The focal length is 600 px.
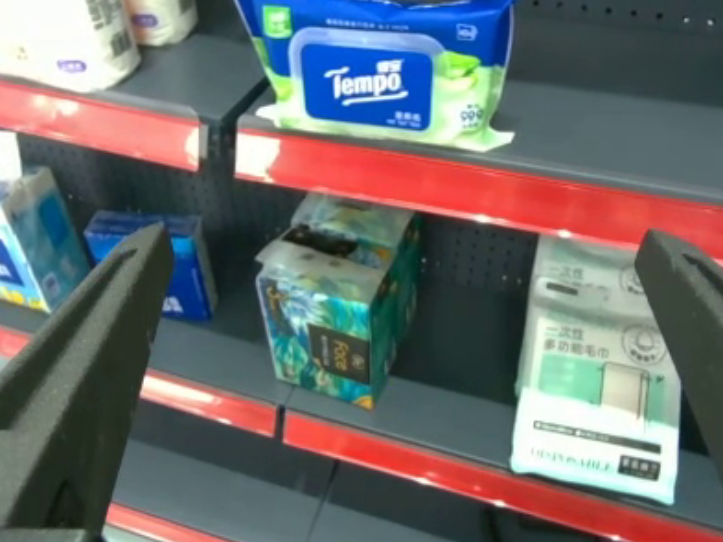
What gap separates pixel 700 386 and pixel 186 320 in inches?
31.29

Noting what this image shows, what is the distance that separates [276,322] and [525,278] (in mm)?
378

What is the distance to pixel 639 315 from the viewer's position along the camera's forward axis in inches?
28.08

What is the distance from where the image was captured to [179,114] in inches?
18.82

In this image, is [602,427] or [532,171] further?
[602,427]

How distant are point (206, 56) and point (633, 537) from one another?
26.29 inches

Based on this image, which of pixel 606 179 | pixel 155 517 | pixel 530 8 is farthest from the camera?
pixel 155 517

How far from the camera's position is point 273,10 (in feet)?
1.369

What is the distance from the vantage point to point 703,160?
43.5 cm

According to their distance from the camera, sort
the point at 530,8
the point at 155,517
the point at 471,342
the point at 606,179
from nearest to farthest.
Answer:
the point at 606,179, the point at 530,8, the point at 471,342, the point at 155,517

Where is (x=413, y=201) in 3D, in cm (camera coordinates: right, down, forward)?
(3.9, -5.2, 45.2)

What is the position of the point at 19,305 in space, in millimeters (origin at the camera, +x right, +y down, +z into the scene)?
(-470, 48, 835)

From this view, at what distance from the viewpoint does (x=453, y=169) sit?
0.437 metres

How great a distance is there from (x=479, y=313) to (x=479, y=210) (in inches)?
17.48

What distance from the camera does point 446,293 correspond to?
2.925 feet

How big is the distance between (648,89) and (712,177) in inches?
5.38

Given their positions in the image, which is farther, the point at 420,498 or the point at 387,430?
the point at 420,498

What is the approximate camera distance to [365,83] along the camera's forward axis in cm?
42.1

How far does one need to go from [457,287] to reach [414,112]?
0.507 metres

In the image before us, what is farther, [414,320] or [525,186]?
[414,320]

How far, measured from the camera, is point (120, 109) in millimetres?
490

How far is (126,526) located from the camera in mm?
976

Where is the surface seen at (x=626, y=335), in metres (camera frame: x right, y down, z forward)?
(0.306, 0.075, 0.697)
